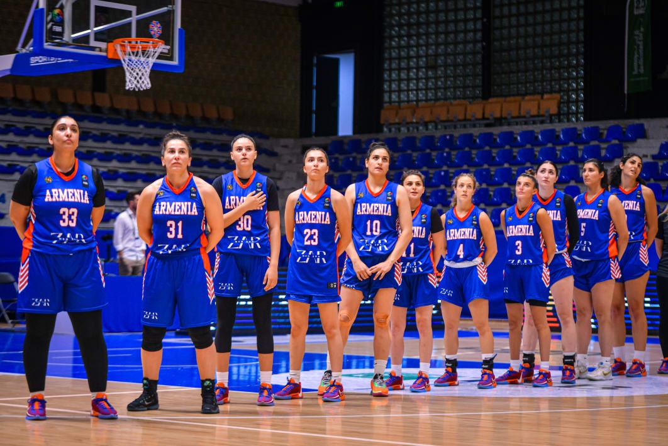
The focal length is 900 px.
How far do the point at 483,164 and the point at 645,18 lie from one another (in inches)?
191

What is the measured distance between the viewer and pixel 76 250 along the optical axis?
19.7 feet

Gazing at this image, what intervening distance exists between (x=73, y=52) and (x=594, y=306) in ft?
26.3

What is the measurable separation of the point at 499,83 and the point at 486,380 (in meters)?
16.1

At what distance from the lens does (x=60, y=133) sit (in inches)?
237

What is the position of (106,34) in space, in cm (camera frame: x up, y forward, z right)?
(278, 1328, -336)

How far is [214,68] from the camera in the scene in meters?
25.7

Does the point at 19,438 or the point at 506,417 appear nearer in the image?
the point at 19,438

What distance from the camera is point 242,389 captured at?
26.0 ft

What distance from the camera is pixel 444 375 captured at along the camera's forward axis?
838cm

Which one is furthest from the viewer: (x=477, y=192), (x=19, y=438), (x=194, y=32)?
(x=194, y=32)

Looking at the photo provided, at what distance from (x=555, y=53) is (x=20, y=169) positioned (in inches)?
513

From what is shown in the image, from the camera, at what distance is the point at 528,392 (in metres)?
7.98

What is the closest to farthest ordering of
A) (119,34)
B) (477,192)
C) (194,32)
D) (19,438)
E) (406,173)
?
(19,438), (406,173), (119,34), (477,192), (194,32)

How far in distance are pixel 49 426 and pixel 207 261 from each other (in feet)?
5.08

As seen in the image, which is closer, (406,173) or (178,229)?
(178,229)

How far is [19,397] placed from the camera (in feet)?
23.2

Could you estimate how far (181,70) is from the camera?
1394 centimetres

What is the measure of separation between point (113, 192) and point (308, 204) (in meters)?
15.1

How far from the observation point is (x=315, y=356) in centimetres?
1131

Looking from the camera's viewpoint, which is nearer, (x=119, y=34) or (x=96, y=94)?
(x=119, y=34)

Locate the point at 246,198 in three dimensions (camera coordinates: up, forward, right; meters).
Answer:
(0.19, 6.91, -0.68)

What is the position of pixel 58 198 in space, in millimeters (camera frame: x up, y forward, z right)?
(163, 5977, -1836)
